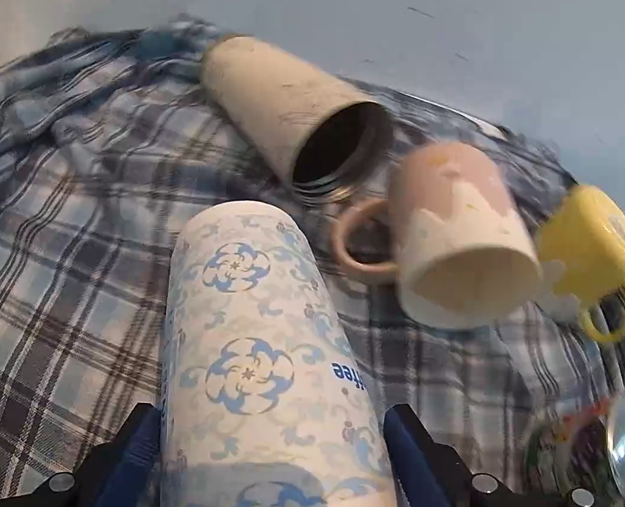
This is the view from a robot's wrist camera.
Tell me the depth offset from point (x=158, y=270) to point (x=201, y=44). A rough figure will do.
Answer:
0.13 m.
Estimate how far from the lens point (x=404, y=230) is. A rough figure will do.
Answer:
0.20 m.
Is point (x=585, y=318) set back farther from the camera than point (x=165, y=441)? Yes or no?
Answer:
Yes.
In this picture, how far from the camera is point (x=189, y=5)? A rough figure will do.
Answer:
0.32 m.
